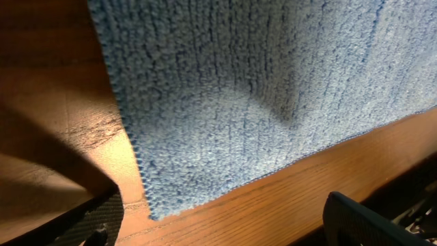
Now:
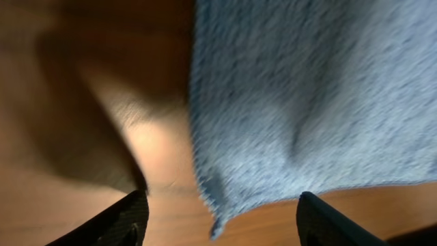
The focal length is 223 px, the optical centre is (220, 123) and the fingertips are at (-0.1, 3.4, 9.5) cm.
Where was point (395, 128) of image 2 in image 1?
[342, 88]
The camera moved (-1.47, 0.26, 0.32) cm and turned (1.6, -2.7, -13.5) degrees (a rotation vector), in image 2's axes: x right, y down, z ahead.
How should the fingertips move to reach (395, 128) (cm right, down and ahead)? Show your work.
Match in image 1: (342, 88)
Lens distortion: small
With the camera's turn undone = (342, 88) rotated by (-1.6, 2.7, 13.5) degrees = (360, 125)
Disparity in x = 360 − 395 = -35 px
Pixels from centre = 360 − 220 = 140 px
Depth = (focal length × move right − pixels from centre × move ahead) ÷ disparity = (223 × (-1.47) − 140 × 0.32) ÷ (-35) = (-327.81 − 44.8) ÷ (-35) = -372.61 ÷ (-35) = 10.6 cm
Right of the camera ≈ 8.5 cm
Down from the camera ≈ 0.2 cm
Offset = (right, down, depth) − fingertips = (8.5, 0.2, 10.6) − (-0.1, 3.4, 9.5) = (8.6, -3.2, 1.1) cm
If I closed now, would that point be between the fingertips? no
